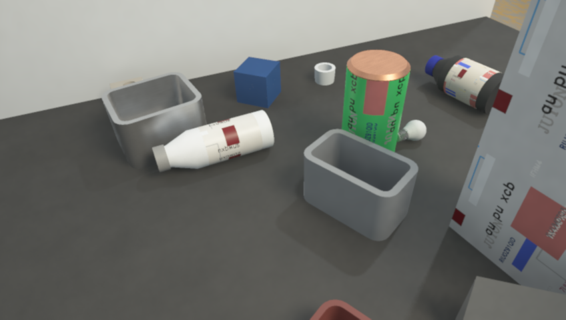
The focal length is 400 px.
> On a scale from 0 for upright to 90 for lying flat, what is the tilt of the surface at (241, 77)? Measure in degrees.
around 1 degree
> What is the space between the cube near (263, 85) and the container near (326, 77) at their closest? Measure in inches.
around 2.4 inches
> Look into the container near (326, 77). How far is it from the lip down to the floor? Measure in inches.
around 0.7 inches
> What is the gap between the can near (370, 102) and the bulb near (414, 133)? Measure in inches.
around 0.2 inches
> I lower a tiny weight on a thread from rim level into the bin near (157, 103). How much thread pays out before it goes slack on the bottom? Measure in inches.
around 2.3 inches
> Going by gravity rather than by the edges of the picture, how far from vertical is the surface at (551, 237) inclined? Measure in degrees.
around 0 degrees
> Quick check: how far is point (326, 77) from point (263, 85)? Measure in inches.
around 4.5 inches
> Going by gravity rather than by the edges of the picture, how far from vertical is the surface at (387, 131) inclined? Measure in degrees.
around 0 degrees
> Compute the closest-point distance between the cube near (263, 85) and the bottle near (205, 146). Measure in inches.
around 2.4 inches
